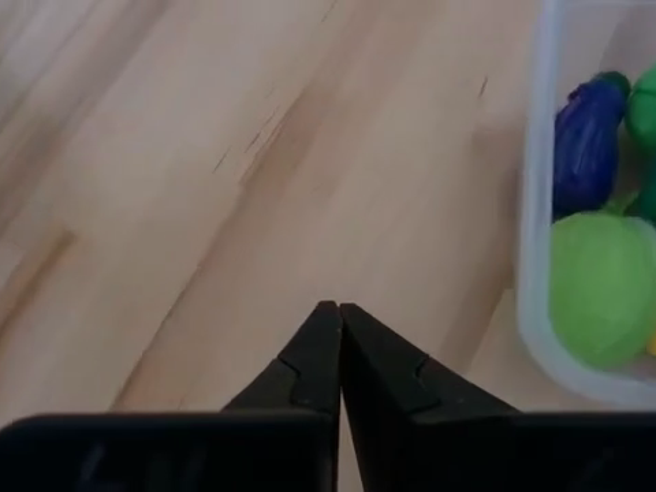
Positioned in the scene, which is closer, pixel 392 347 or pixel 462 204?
pixel 392 347

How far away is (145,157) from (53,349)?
0.12 meters

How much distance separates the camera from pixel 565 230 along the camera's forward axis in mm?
177

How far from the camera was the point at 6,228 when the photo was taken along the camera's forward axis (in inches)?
9.53

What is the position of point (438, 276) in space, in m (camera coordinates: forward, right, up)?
(0.219, 0.053, -0.015)

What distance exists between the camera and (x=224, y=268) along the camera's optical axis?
22.7 centimetres

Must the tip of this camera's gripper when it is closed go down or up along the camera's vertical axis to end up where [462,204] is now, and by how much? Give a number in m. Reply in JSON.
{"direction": "up", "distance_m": 0.041}

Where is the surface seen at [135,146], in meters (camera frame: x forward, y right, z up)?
(0.252, -0.112, 0.058)

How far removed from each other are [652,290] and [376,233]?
0.11 metres

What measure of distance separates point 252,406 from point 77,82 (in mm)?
284

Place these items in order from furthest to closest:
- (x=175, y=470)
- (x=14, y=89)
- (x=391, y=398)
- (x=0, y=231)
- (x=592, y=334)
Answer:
(x=14, y=89)
(x=0, y=231)
(x=592, y=334)
(x=391, y=398)
(x=175, y=470)

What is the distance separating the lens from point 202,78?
26.2cm

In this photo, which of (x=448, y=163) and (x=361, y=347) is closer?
(x=361, y=347)

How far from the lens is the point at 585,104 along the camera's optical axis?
0.666 ft

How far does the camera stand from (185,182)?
0.797 ft

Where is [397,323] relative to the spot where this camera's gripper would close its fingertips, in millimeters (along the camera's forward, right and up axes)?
(104, 30, -17)

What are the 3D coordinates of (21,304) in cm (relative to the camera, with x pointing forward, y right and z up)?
(22.8, -16.7, -3.2)

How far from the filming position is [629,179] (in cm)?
21.1

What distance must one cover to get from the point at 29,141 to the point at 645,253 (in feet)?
1.05

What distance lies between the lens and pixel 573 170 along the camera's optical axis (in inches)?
7.74

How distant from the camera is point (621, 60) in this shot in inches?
9.70

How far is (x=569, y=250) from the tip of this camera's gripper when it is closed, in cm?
10.5

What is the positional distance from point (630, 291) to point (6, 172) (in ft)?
1.05

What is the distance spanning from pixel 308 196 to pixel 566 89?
0.15m

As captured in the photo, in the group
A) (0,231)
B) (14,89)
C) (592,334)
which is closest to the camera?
(592,334)

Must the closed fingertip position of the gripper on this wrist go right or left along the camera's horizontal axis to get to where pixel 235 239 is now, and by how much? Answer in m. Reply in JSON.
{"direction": "left", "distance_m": 0.052}

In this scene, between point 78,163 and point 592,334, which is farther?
point 78,163
